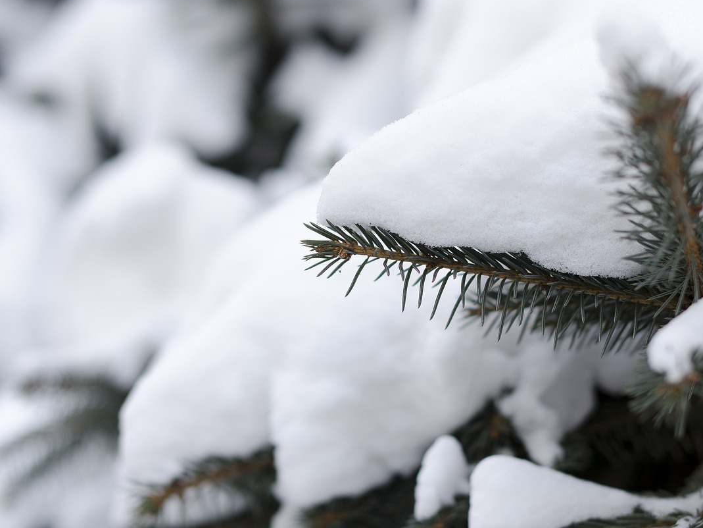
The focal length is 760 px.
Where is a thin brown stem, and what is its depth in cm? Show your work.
Position in the image: (486, 272)
Opposite edges: (315, 249), (663, 305)
Size in the image = √((663 - 315)² + (305 - 249)²) = 352 px
Physical size ≈ 14.2 cm
Distance = focal length · physical size / size in the image = 760 · 14.2 / 352 = 30.7 cm
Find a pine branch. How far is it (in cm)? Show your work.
Position in the image: (494, 282)
Opposite edges: (302, 242), (671, 308)
Size in the image = √((671 - 302)² + (308 - 242)²) = 375 px
Physical size ≈ 15.3 cm
Distance = focal length · physical size / size in the image = 760 · 15.3 / 375 = 31.0 cm
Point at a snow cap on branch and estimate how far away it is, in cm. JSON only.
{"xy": [690, 338], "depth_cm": 24.3}
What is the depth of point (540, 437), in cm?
39.8
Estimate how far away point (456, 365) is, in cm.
38.6
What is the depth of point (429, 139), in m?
0.299
